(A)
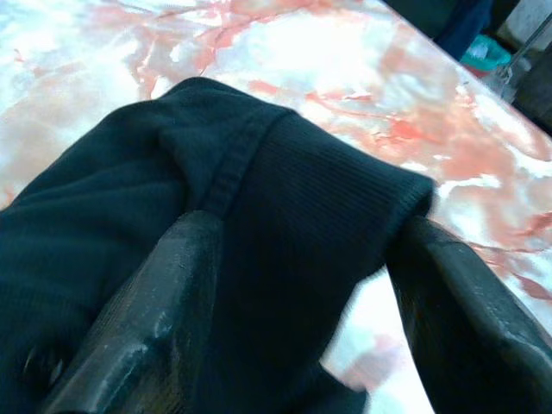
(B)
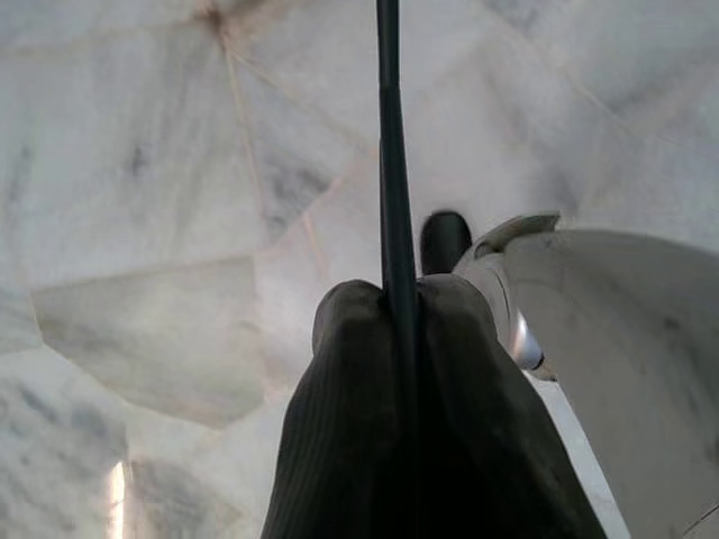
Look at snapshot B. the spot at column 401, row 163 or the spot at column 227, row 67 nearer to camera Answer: the spot at column 401, row 163
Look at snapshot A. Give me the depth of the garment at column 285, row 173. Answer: 0.103 m
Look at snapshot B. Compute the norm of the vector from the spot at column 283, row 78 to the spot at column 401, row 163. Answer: 0.576 m
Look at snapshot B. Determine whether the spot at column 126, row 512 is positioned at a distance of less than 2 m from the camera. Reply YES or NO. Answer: YES
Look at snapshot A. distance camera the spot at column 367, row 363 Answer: 0.147 m
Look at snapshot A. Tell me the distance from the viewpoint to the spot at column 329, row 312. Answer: 0.089 m
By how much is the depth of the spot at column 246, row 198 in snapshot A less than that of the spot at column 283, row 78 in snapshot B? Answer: 0.495 m
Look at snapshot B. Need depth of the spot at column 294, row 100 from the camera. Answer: 0.606 m
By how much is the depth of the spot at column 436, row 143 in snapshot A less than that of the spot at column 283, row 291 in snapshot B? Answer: 0.372 m
